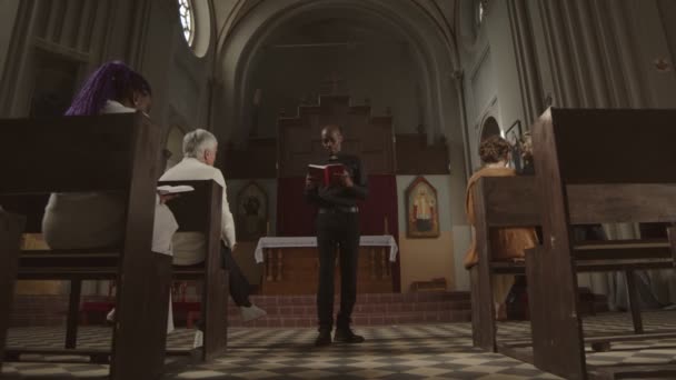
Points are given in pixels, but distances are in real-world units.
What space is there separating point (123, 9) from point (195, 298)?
5.03 m

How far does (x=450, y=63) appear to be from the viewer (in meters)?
13.4

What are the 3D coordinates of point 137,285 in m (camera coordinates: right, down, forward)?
(-0.81, 0.38, 1.88)

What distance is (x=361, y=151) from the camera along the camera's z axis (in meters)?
12.2

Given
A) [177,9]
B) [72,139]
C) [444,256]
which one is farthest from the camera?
[444,256]

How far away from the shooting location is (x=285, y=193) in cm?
1195

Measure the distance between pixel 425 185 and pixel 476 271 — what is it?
9233 mm

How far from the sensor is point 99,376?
6.93ft

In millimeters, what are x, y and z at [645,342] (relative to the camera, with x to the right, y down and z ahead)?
(1975, 982, 3004)

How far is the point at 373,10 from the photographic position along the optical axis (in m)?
14.5

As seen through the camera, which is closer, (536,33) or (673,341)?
(673,341)

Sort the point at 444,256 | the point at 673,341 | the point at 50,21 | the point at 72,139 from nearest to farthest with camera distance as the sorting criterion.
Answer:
the point at 72,139, the point at 673,341, the point at 50,21, the point at 444,256

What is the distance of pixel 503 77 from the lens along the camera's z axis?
30.2 ft

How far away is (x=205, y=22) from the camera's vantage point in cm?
1280

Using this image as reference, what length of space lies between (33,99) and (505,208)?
6456mm

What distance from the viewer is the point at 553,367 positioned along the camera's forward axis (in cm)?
206

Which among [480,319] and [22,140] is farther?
[480,319]

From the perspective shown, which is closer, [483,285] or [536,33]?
[483,285]

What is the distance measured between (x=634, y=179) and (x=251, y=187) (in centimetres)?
1116

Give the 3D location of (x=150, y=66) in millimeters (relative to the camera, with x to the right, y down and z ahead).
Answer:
(-3391, -2244, 8461)

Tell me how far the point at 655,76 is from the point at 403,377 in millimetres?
6163

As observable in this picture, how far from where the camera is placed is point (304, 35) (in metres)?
15.6

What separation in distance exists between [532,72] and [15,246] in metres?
7.95
